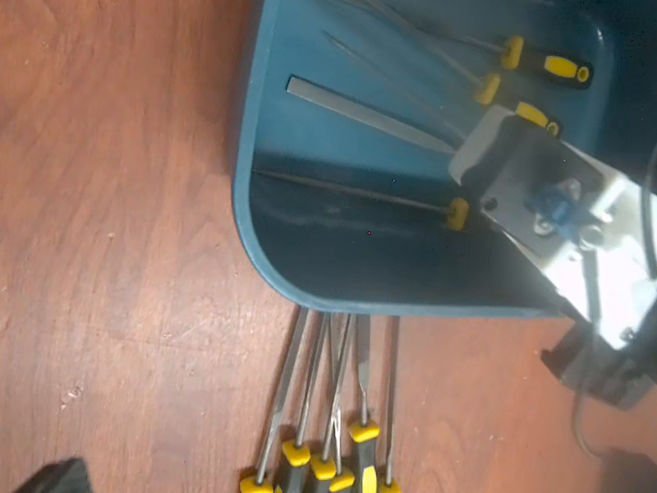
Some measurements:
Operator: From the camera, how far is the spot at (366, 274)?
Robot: 0.254 m
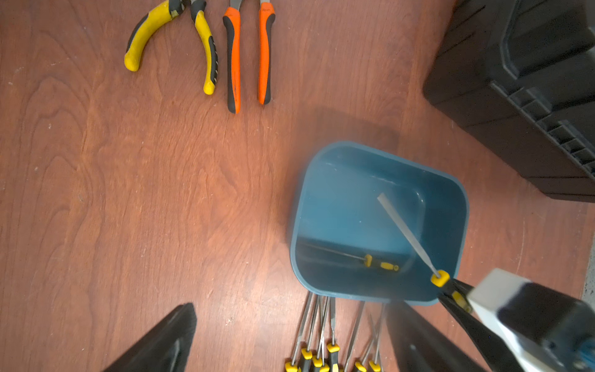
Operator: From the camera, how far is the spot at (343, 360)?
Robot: 0.324 m
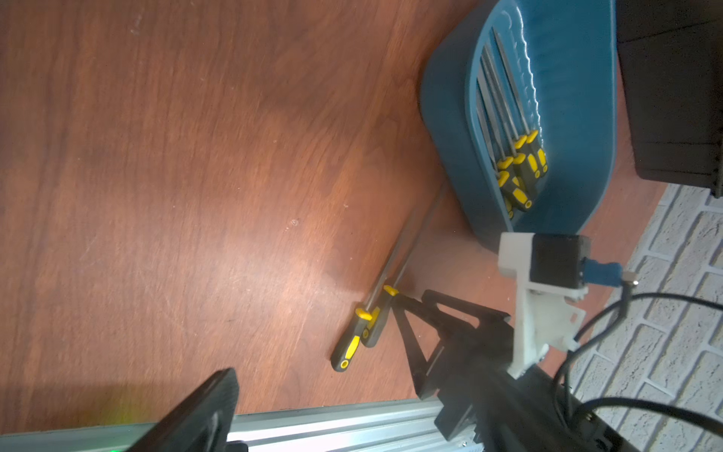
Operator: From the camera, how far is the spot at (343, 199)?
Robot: 0.214 m
